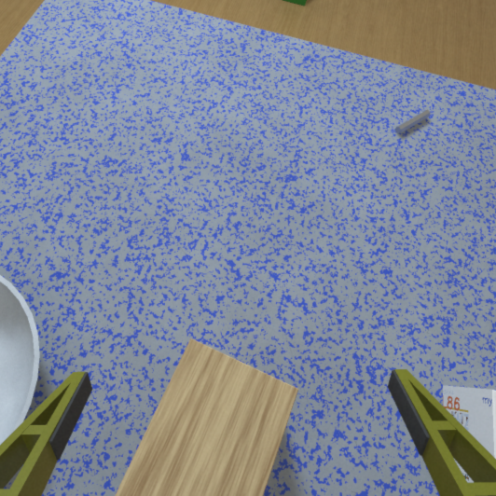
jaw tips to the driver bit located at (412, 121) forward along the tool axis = 26 centimetres
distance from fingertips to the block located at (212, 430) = 6 centimetres
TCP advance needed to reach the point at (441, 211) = 19 centimetres
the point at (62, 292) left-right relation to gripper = left
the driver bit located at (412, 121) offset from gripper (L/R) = 17 centimetres right
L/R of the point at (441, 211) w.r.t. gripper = right
